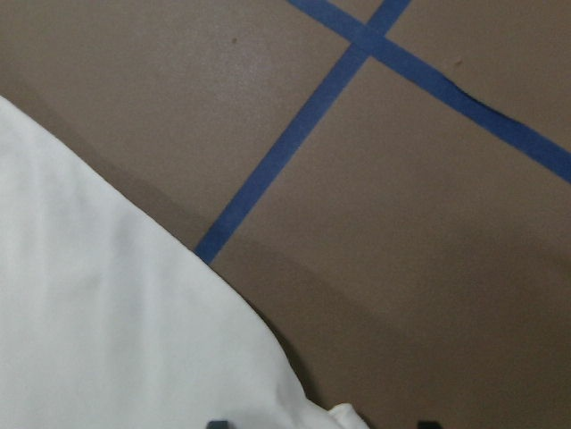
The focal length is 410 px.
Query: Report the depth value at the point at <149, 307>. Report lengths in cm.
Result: Roughly 17.9 cm.
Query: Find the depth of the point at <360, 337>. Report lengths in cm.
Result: Close to 16.7 cm.
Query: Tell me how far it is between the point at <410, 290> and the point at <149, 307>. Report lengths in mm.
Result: ~110 mm
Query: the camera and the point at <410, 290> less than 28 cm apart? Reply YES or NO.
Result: YES.
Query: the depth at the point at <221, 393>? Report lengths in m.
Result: The point at <221, 393> sits about 0.167 m away.
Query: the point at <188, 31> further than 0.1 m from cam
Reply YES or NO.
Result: YES.
